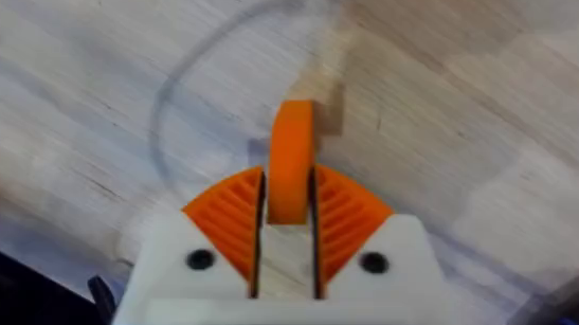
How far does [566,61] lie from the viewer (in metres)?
0.233

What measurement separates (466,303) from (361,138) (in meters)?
0.159

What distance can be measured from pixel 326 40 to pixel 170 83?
105 millimetres

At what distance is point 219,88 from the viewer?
0.254 meters

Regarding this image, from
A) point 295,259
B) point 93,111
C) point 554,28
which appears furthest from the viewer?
point 295,259

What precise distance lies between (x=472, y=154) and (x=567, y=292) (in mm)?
138

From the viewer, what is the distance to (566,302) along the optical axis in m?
0.296

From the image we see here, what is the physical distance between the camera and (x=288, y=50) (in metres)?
0.242

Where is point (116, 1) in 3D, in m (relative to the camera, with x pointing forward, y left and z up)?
(0.238, 0.108, 0.101)

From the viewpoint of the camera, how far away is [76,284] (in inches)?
12.93

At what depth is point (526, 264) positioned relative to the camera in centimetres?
28.6

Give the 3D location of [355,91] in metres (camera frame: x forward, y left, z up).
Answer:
(0.248, -0.042, 0.045)

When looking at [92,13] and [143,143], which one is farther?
[143,143]

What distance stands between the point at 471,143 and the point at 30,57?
29.9 centimetres

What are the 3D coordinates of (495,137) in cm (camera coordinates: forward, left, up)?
(25.3, -13.2, 1.6)

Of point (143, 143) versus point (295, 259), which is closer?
point (143, 143)

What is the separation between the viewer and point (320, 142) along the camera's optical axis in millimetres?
263

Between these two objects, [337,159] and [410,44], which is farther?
[337,159]

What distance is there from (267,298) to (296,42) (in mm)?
202

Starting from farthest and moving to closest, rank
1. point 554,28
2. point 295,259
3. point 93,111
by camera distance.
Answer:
1. point 295,259
2. point 93,111
3. point 554,28

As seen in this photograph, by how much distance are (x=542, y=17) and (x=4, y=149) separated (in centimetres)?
37.0

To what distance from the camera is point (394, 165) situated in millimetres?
265

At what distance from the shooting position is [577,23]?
0.225 m
